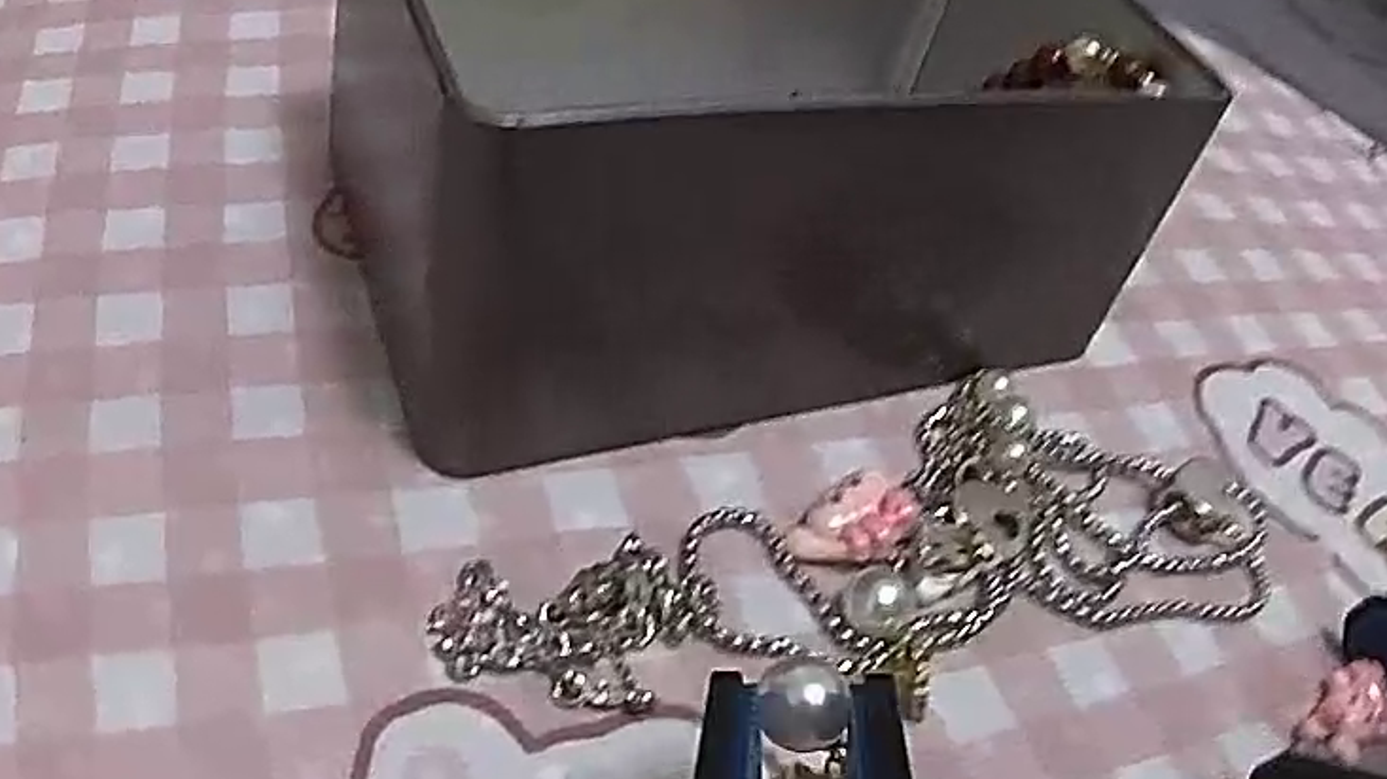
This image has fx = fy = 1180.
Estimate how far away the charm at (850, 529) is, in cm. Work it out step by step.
Actual size: about 1.9 cm
Endpoints: (817, 562), (898, 482)
Apparent size = sqrt((898 - 817)^2 + (562 - 482)^2) = 114 px
Depth = focal length * actual size / apparent size = 1180 * 1.9 / 114 = 19.7 cm
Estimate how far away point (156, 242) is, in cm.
18.9
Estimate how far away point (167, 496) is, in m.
0.157
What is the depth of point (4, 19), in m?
0.219
